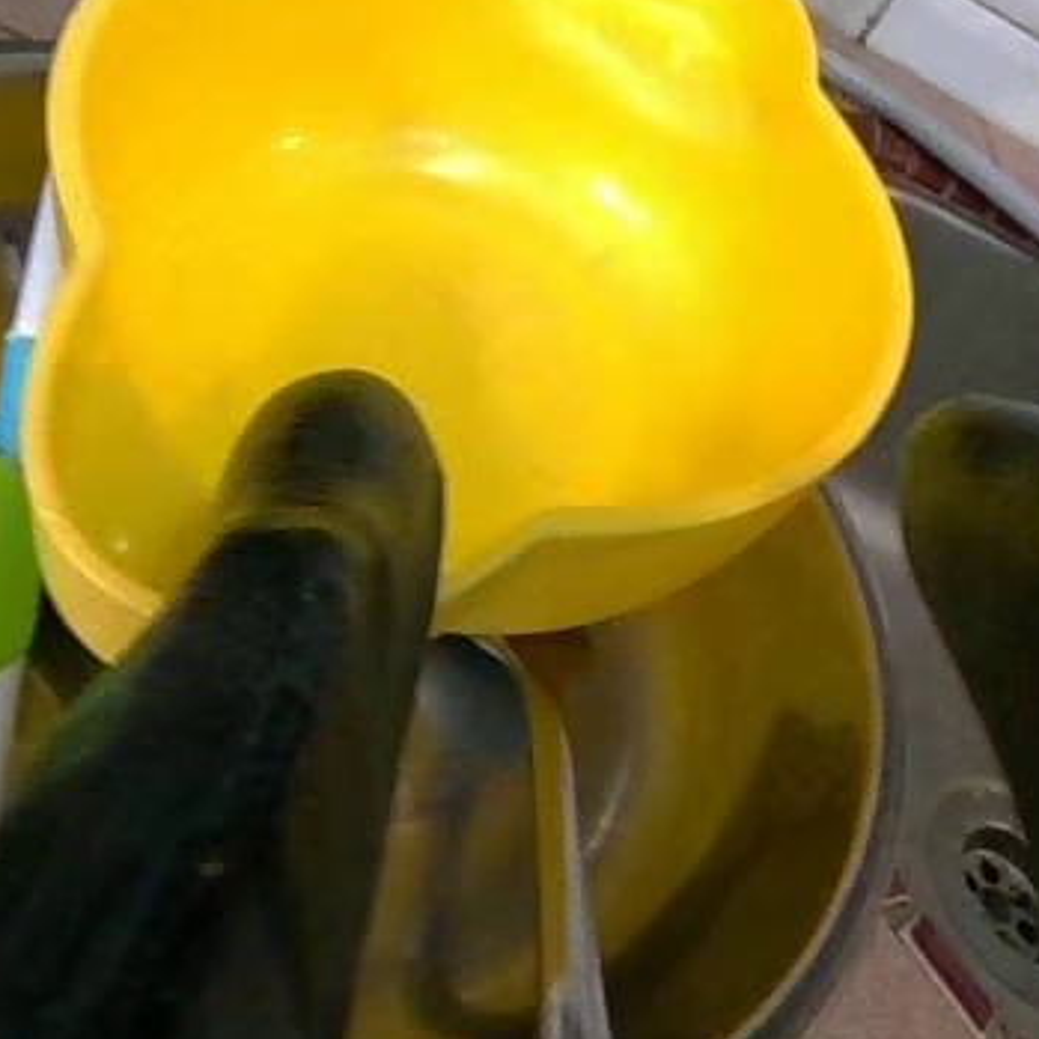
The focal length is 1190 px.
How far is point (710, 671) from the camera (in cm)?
17.3
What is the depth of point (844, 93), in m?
0.40
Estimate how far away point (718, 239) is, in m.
0.19
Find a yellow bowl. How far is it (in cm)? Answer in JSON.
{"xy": [516, 159], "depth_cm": 19.9}
